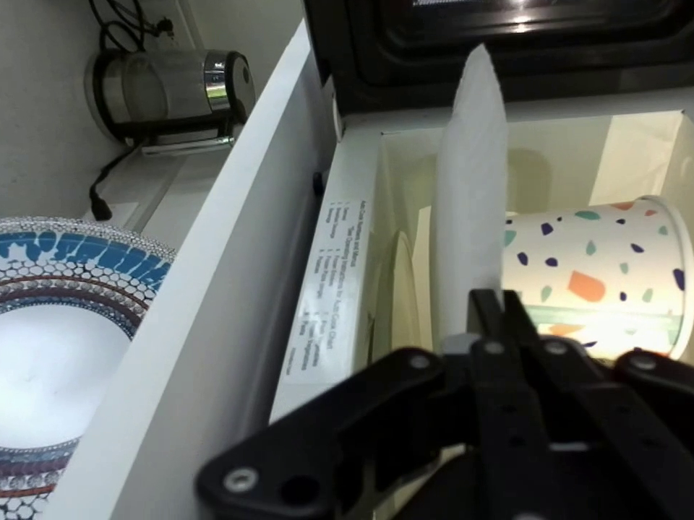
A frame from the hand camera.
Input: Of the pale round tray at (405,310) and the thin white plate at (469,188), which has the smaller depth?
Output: thin white plate
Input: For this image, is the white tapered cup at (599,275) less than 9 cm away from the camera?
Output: No.
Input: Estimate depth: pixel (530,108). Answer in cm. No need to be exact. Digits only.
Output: 34
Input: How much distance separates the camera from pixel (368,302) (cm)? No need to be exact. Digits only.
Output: 26
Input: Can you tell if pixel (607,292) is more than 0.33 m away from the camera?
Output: No.
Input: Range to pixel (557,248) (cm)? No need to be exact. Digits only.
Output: 20
